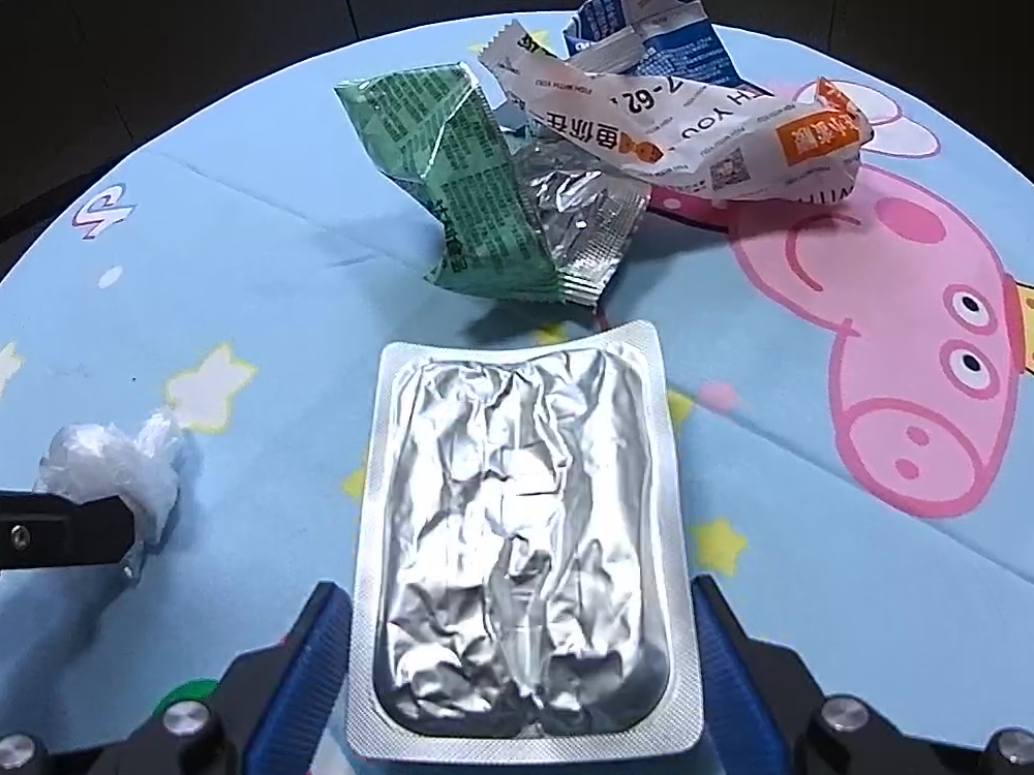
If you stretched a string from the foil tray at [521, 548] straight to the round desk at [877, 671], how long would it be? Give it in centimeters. Just about 8.5 cm.
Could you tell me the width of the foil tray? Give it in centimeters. 6.5 cm
